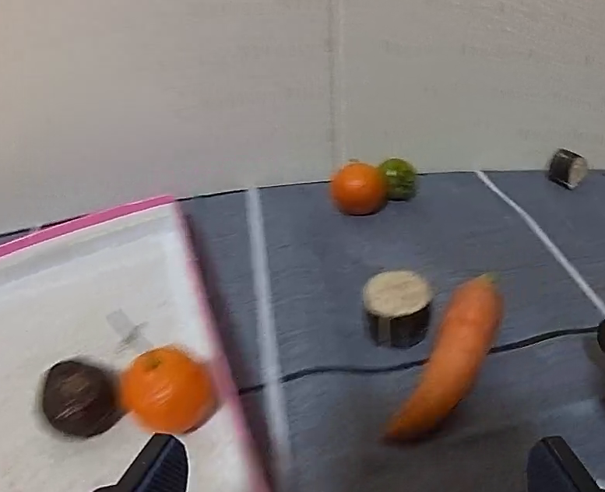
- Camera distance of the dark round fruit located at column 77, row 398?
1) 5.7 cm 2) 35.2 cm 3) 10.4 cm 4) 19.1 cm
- 4
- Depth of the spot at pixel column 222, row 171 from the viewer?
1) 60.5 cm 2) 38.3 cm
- 2
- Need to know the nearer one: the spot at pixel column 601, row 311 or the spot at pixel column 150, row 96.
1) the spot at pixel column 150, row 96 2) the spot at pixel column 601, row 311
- 2
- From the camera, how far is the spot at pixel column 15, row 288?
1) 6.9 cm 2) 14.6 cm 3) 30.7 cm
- 3
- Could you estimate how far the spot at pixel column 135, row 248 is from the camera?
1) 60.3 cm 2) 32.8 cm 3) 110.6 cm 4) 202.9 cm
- 2
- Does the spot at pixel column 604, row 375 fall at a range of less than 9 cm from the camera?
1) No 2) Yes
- 1
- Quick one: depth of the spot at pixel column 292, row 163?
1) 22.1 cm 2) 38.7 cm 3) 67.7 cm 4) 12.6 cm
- 2
